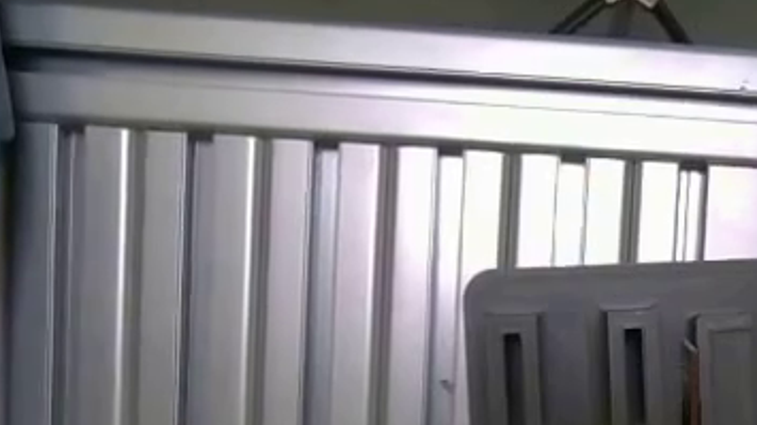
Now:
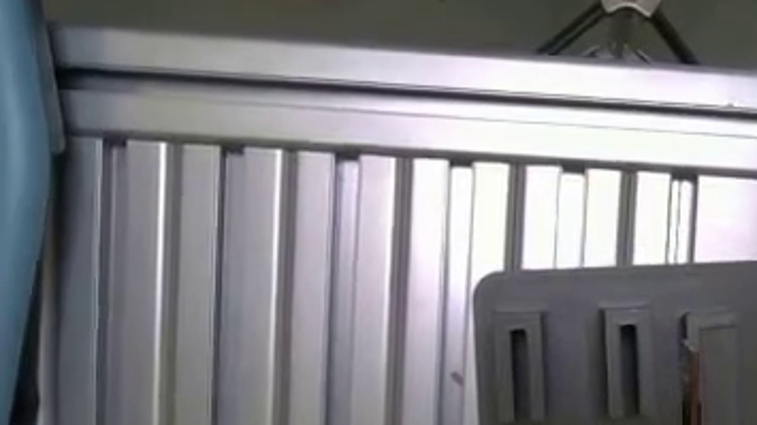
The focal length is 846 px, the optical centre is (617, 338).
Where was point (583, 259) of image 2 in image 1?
[583, 256]
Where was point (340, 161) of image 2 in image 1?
[318, 149]
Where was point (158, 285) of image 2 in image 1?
[120, 285]
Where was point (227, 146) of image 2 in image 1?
[194, 133]
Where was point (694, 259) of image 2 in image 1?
[703, 256]
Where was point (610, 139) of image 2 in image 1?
[613, 126]
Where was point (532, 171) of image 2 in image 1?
[527, 161]
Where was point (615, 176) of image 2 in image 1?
[618, 166]
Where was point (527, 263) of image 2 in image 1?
[523, 261]
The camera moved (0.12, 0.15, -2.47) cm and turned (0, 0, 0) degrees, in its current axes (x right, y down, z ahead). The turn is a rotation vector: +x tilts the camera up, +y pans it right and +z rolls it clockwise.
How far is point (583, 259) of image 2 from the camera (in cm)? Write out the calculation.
Match in image 1: (583, 256)
Lens distortion: small
Without the rotation = (583, 256) rotated by (0, 0, 0) degrees = (583, 256)
Shift in y = 256 - 259 = -3 px, too small to triangulate
Depth by eye ≈ 30.2 cm
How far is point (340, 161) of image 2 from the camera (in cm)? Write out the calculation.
Match in image 1: (318, 149)
Lens distortion: small
Without the rotation = (318, 149) rotated by (0, 0, 0) degrees = (318, 149)
Shift in x = 318 - 340 = -22 px
Pixels from centre = 318 - 617 = -299 px
Depth = (focal length * move right - pixels from centre * move ahead) / shift = (846 * 0.12 - (-299) * (-2.47)) / (-22) = (101.52 - 738.53) / (-22) = -637.01 / (-22) = 29.0 cm
